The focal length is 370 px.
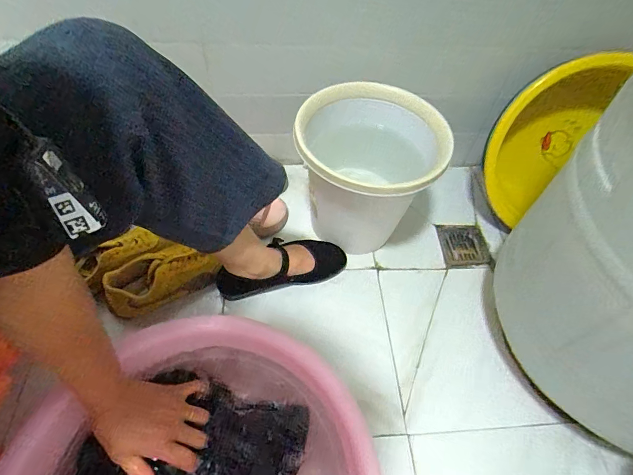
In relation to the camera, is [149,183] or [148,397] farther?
[148,397]

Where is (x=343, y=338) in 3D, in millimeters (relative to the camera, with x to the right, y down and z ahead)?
(49, 182, 665)

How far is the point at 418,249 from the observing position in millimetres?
778

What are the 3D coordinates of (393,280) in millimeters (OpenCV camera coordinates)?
(155, 86, 739)

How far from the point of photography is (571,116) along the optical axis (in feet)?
2.41

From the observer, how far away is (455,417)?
0.60 metres

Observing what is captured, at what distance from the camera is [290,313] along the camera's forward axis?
68.0 cm

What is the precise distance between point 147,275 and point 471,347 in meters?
0.59

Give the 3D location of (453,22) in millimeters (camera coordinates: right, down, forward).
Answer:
(256, -401, 688)

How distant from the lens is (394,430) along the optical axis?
0.58 m

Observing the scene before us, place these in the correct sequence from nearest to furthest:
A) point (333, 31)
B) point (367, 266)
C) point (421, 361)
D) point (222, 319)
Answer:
point (222, 319)
point (421, 361)
point (367, 266)
point (333, 31)

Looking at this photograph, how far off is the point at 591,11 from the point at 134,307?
91.1cm

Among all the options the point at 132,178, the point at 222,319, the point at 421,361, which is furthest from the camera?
the point at 421,361

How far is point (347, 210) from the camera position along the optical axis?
0.67m

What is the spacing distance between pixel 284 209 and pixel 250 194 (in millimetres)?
329

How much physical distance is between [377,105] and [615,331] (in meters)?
0.49

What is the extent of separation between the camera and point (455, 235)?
0.82 metres

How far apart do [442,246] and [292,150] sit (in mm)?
387

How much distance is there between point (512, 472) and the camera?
21.80 inches

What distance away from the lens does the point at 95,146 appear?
338mm

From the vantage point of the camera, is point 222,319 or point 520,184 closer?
point 222,319

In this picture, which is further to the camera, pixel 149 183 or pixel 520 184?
pixel 520 184

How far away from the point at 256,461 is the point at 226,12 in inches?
26.08
